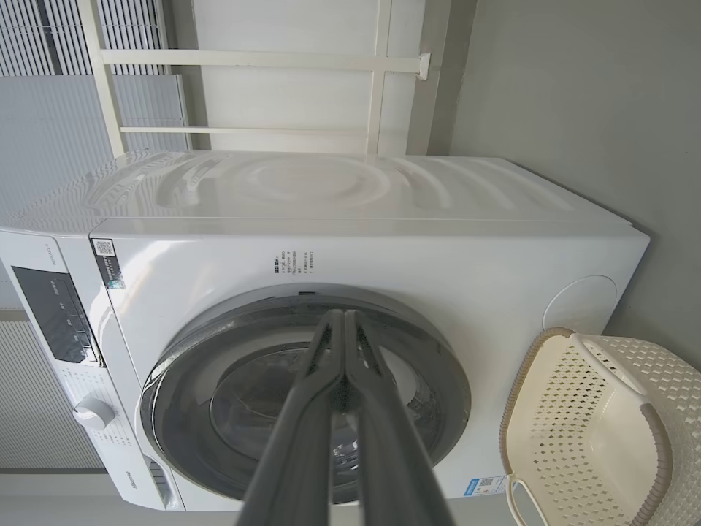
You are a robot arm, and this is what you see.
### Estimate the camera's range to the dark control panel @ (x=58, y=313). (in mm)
419

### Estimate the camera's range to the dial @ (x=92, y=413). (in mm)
484

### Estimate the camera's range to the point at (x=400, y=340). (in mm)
422

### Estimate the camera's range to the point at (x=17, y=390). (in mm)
1545

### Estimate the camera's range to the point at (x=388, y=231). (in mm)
417

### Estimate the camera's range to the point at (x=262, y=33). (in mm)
1003

